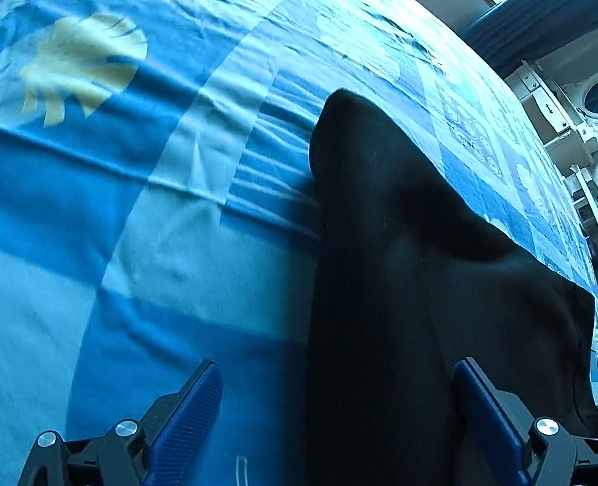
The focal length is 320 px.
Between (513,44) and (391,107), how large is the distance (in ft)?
10.155

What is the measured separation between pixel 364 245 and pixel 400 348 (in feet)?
0.146

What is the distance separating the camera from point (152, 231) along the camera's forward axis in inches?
4.95

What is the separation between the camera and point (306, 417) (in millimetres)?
114

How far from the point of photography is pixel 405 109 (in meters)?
0.303

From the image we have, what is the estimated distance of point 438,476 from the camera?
81mm

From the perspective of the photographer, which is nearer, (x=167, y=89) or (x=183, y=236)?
(x=183, y=236)

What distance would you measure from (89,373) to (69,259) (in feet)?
0.145

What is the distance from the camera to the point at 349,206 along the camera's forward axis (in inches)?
5.51

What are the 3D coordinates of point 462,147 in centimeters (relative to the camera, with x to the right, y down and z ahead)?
(20.2, -12.7, 35.2)

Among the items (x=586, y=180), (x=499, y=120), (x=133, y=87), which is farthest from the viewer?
(x=586, y=180)

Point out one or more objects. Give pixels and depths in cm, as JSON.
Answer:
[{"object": "bed", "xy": [80, 253], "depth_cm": 10.5}, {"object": "black pants", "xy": [389, 304], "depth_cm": 11.4}]

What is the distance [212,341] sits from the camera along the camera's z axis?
0.390 feet

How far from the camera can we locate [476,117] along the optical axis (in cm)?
46.9

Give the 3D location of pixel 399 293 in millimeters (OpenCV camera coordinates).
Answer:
(39, 19, 119)

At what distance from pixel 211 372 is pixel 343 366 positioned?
48 mm

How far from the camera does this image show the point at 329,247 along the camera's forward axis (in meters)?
0.137

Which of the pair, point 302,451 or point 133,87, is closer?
point 302,451
